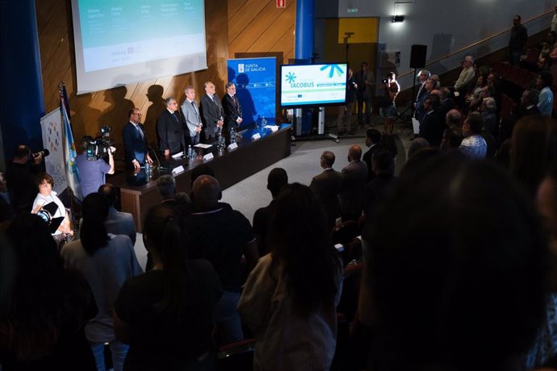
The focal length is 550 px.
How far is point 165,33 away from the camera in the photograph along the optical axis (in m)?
8.17

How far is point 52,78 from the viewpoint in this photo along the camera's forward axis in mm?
6566

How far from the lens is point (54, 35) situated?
21.3ft

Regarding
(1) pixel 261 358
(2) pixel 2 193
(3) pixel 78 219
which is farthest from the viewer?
(3) pixel 78 219

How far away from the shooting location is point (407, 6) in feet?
42.0

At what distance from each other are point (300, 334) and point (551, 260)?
4.77 ft

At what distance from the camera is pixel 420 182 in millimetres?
659

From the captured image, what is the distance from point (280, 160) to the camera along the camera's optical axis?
30.7ft

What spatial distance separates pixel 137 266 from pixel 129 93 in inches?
208

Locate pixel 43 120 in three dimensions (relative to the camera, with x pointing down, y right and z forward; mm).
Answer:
(-595, -2155, 5051)

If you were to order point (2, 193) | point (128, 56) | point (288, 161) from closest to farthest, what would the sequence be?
point (2, 193) < point (128, 56) < point (288, 161)

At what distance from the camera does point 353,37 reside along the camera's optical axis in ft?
41.9

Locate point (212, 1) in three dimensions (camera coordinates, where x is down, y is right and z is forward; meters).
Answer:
(-3.22, -1.15, 9.63)

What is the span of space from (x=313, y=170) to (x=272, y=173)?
15.0 feet

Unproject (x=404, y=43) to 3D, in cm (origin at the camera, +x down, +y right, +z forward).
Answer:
(-337, 299, 1305)

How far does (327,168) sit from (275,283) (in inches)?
121

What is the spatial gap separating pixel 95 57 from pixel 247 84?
3.19 metres

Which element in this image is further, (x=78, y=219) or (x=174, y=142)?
(x=174, y=142)

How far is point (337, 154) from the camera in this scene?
381 inches

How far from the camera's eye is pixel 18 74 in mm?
5117

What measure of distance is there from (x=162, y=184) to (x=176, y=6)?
4.96 metres

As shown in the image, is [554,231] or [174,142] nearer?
[554,231]
